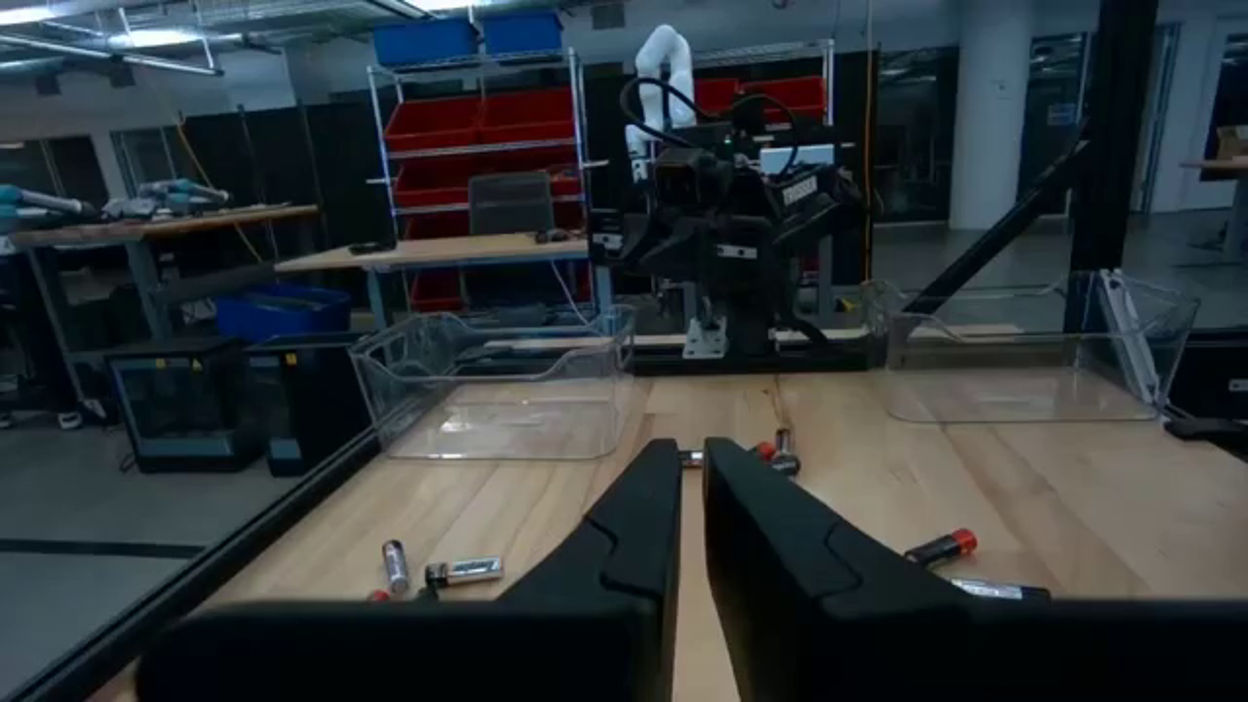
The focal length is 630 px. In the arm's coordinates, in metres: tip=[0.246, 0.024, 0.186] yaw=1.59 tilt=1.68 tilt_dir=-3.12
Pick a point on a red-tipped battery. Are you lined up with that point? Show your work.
Red-tipped battery: pixel (956, 545)
Where the gripper would land, going straight down: below the image
Offset right in the image ~ 0.180 m
Offset up in the image ~ 0.246 m
Image right, in the arm's axes = (cos(yaw), sin(yaw)) = (cos(1.59), sin(1.59)) = (-0.019, 1.000)
Image up, in the arm's axes = (-sin(yaw), cos(yaw)) = (-1.000, -0.019)
Move = offset right * image right + offset up * image up = 0.180 * (-0.019, 1.000) + 0.246 * (-1.000, -0.019) = (-0.249, 0.175) m
Goal = tip + move = (0.246, 0.024) + (-0.249, 0.175) = (-0.003, 0.199) m
Distance to move = sqrt((-0.249)**2 + 0.175**2) = 0.304 m
Lined up (within 0.02 m)? 0.304 >= 0.02, so no
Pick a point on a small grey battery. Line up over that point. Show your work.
Small grey battery: pixel (392, 548)
Where the gripper would land, going straight down: below the image
Offset right in the image ~ -0.182 m
Offset up in the image ~ 0.278 m
Image right, in the arm's axes = (cos(yaw), sin(yaw)) = (cos(1.59), sin(1.59)) = (-0.019, 1.000)
Image up, in the arm's axes = (-sin(yaw), cos(yaw)) = (-1.000, -0.019)
Move = offset right * image right + offset up * image up = -0.182 * (-0.019, 1.000) + 0.278 * (-1.000, -0.019) = (-0.275, -0.187) m
Goal = tip + move = (0.246, 0.024) + (-0.275, -0.187) = (-0.029, -0.163) m
Distance to move = sqrt((-0.275)**2 + (-0.187)**2) = 0.333 m
Lined up before moving (within 0.02 m)? 0.333 >= 0.02, so no
